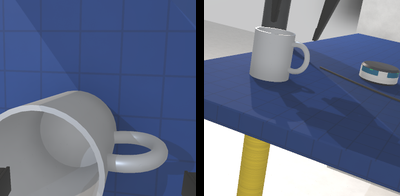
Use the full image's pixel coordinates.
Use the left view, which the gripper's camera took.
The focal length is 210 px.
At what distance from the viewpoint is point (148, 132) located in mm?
189

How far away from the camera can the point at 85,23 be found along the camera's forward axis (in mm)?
186

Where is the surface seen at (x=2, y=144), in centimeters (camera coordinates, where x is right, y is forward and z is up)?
(-6.3, 14.1, -3.1)

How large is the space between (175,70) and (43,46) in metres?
0.118

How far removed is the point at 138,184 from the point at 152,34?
0.441 ft

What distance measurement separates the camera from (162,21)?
176 mm

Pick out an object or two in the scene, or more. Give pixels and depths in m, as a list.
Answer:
- mug (61,148): 0.199 m

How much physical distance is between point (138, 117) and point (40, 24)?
121mm

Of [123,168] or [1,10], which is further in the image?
[1,10]

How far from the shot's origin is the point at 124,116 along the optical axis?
0.191 m

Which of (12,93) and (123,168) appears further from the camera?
(12,93)

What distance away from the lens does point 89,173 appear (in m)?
0.179

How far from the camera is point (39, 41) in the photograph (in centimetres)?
19.4

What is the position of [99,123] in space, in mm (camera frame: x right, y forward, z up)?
(1, 136, -16)

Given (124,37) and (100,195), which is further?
(124,37)

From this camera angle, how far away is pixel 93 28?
18.6 cm

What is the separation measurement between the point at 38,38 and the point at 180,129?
0.150 m

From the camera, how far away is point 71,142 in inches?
7.76
